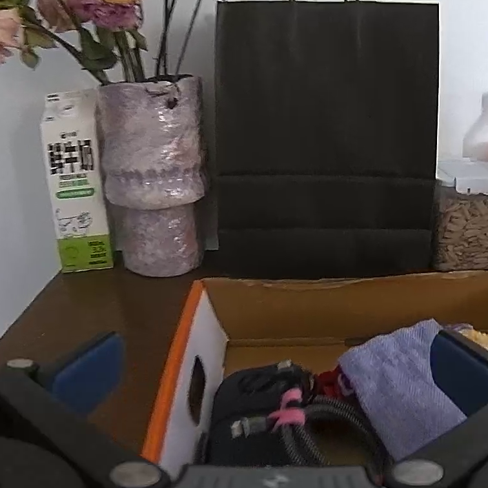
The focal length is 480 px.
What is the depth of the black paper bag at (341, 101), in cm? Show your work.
Real size ~ 24.8 cm
Endpoints: (216, 101), (437, 101)
Apparent size = 437 - 216 = 221 px
Depth = focal length * real size / apparent size = 480 * 24.8 / 221 = 53.9 cm
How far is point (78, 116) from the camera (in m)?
0.55
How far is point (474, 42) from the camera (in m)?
0.59
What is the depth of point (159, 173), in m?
0.54
